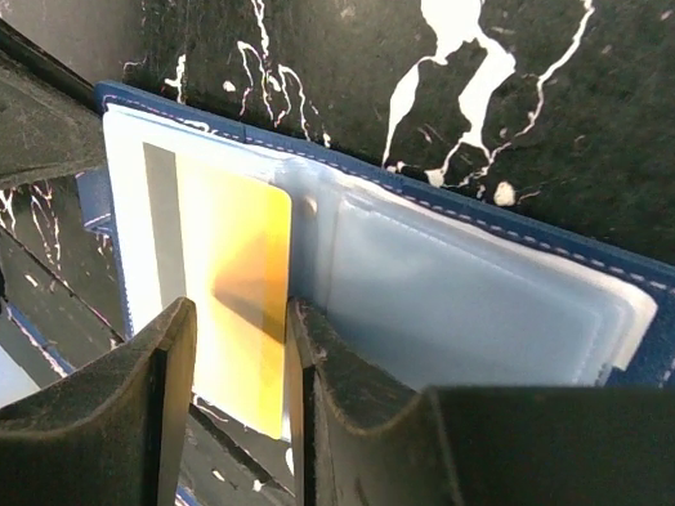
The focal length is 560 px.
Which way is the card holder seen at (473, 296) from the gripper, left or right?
Right.

